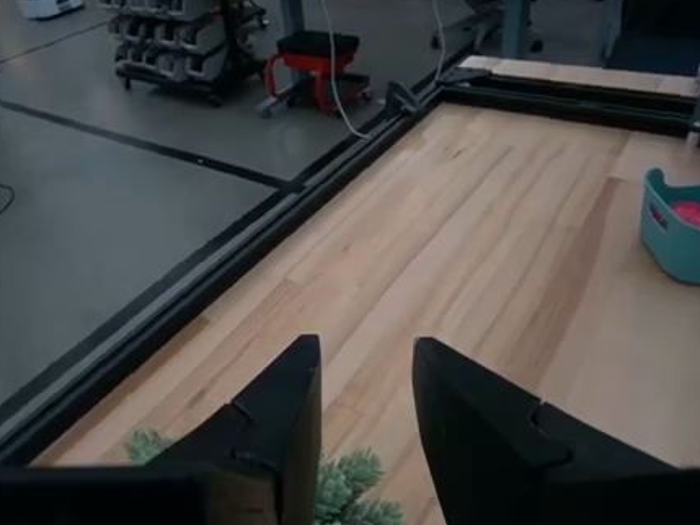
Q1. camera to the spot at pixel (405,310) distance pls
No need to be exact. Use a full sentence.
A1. The distance between the lens and the spot at pixel (405,310) is 45 cm.

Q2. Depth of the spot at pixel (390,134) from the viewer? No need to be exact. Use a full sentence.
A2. From where the picture was taken, the spot at pixel (390,134) is about 69 cm away.

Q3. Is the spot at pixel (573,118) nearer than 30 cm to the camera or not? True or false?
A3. False

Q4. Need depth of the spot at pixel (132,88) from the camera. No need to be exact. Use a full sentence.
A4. The spot at pixel (132,88) appears at a camera distance of 352 cm.

